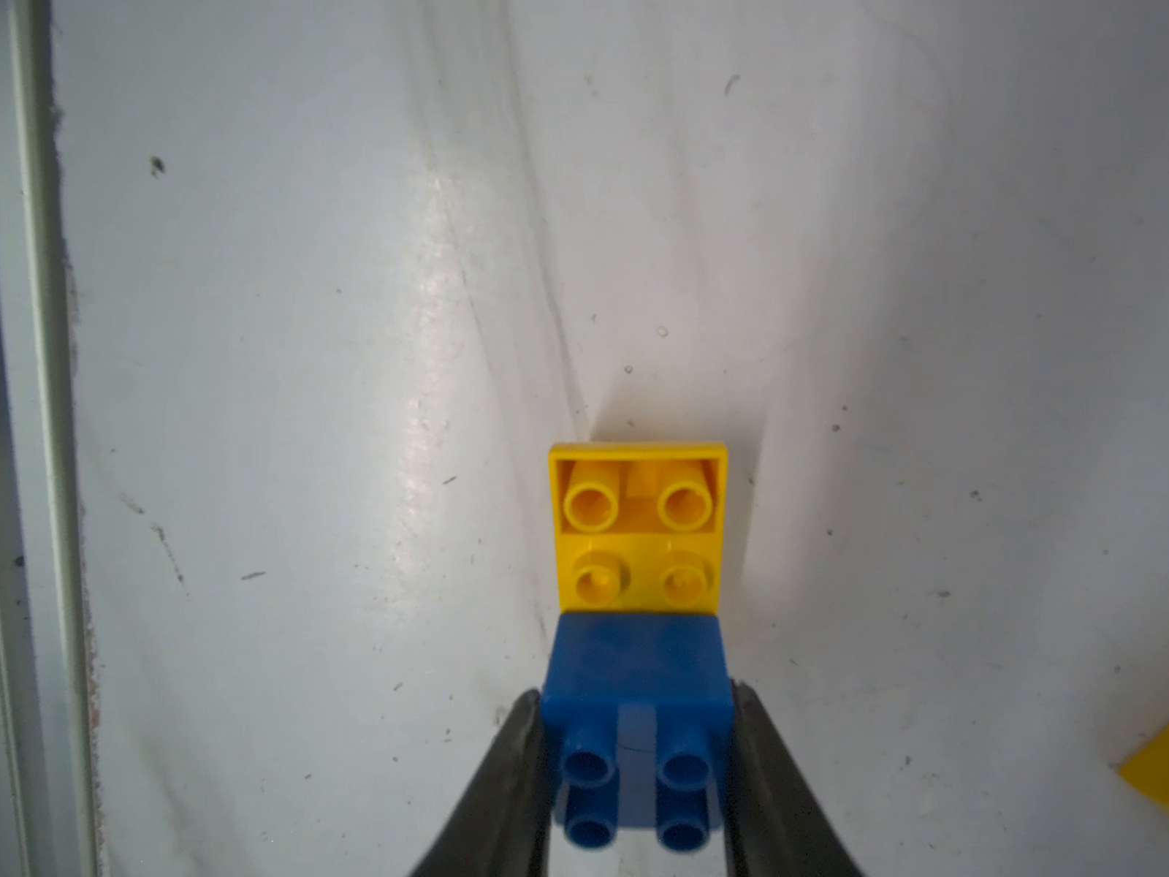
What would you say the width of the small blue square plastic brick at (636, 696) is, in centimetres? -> 2.9 cm
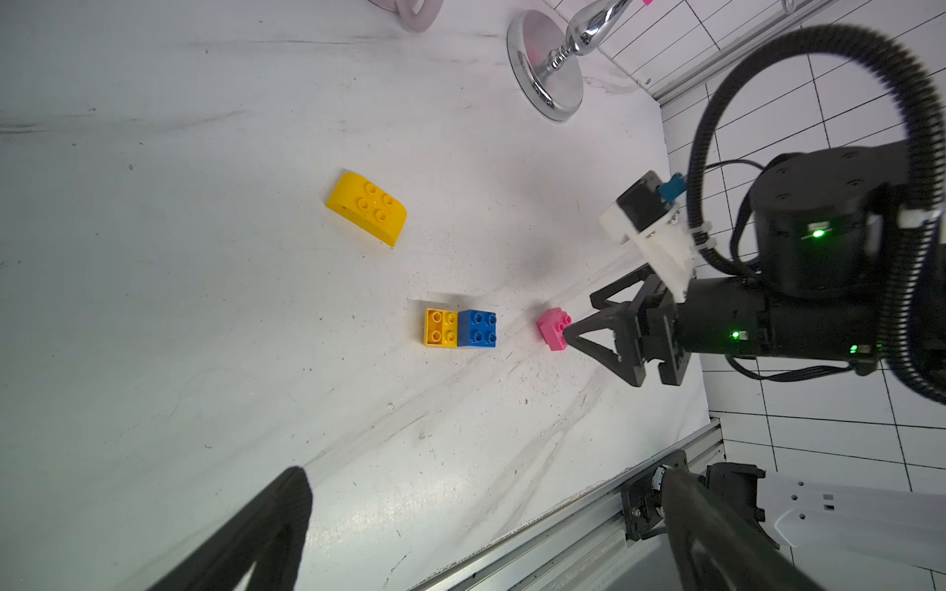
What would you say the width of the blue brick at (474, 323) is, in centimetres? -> 3.6 cm
